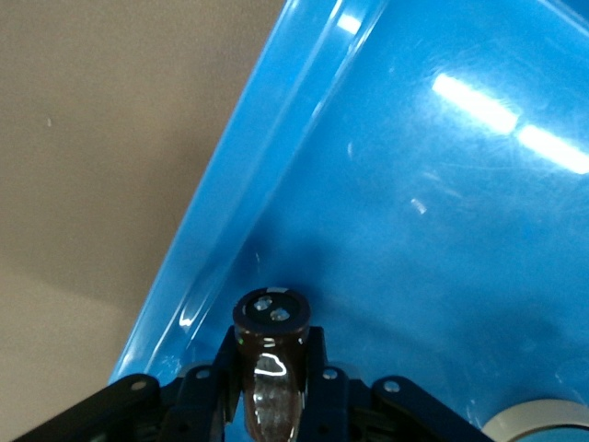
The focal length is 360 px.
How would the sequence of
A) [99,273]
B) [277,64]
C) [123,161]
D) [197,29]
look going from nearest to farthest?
[277,64]
[197,29]
[123,161]
[99,273]

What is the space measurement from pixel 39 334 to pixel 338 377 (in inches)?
6.44

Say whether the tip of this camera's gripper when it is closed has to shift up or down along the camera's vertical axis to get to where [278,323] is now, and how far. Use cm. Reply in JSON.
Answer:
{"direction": "up", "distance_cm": 2.6}

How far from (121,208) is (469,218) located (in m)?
0.145

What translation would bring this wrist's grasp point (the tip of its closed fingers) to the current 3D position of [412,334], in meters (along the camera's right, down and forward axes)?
(0.065, -0.010, 0.005)

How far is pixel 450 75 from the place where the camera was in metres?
0.121

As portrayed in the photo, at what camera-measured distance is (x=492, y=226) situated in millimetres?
144

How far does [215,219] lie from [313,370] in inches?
2.43

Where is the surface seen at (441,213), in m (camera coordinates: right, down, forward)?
(0.058, -0.005, 0.142)

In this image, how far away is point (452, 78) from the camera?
12.1cm

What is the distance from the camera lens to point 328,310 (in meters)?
0.165

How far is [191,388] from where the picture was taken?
0.361 ft

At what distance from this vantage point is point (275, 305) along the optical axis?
0.141 metres

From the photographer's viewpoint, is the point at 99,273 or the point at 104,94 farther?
the point at 99,273

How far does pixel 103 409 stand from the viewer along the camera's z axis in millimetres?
99

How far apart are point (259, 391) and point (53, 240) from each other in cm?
11.4

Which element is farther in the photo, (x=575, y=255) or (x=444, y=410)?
(x=575, y=255)

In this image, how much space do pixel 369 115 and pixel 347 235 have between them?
0.048 m

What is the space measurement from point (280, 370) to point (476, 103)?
0.120 metres

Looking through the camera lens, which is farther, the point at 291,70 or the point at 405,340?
the point at 405,340

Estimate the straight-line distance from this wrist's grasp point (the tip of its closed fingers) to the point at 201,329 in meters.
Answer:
0.038

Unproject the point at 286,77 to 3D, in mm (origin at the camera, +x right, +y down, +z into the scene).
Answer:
(-3, -41, 98)

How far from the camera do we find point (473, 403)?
187mm

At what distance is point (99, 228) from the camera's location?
0.514 feet

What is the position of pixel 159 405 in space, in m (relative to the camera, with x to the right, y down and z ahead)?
(-0.042, 0.056, 0.109)

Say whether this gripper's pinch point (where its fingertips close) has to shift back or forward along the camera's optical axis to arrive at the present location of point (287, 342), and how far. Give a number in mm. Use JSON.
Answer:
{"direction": "back", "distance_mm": 35}

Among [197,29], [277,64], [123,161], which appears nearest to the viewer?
[277,64]
